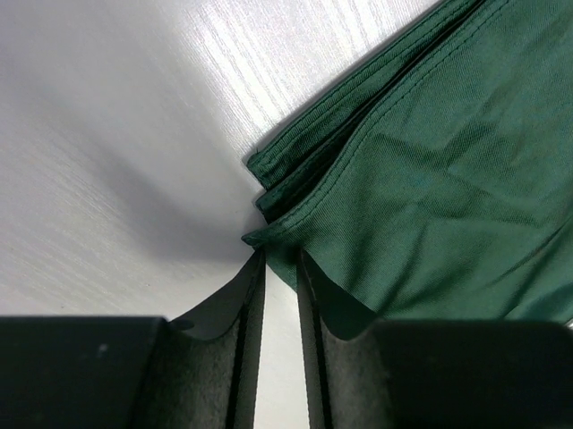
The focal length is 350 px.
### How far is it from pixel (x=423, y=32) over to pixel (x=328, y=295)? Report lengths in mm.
102 mm

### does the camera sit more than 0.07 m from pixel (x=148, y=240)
yes

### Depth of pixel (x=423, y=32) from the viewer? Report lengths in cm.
12.7 cm

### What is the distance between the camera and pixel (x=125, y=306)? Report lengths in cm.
14.5 cm

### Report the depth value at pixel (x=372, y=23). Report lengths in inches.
4.8 in

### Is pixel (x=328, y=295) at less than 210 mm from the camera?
yes

